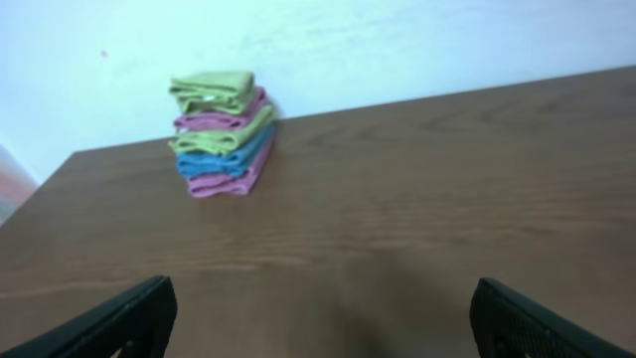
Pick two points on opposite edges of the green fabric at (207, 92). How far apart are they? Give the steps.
Actual span ≈ 13.2 cm
Opposite edges: (170, 92), (253, 92)
Span in pixels = 253 - 170 = 83 px
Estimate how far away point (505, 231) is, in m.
0.365
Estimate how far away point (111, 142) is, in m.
0.708
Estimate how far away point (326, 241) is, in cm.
39.6
